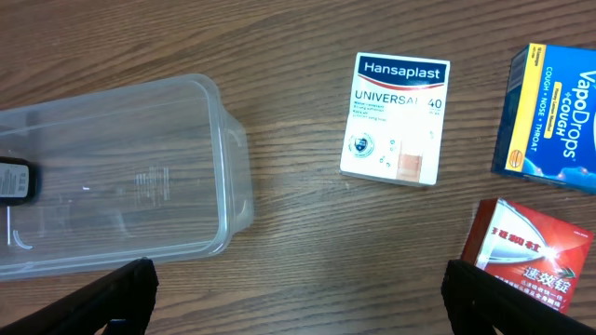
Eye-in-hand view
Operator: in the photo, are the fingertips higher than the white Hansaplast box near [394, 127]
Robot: No
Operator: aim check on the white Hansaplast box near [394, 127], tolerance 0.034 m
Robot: No
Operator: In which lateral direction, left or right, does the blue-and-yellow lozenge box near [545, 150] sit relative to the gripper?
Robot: Right
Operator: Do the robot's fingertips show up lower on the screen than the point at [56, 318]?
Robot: No
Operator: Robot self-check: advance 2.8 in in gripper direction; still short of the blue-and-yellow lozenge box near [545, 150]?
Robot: Yes
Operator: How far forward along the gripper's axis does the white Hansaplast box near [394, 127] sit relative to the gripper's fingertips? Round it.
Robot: 17 cm
